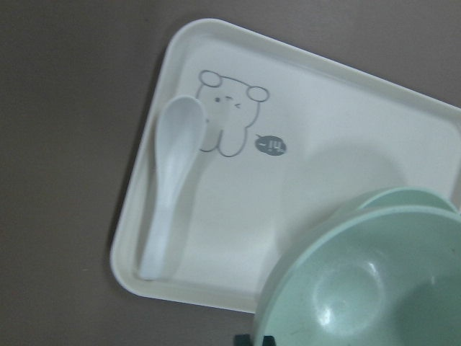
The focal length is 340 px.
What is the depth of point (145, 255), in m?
0.26
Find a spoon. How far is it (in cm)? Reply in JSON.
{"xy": [181, 124], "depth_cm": 24.8}
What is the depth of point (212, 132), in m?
0.27
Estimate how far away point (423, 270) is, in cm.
19.1
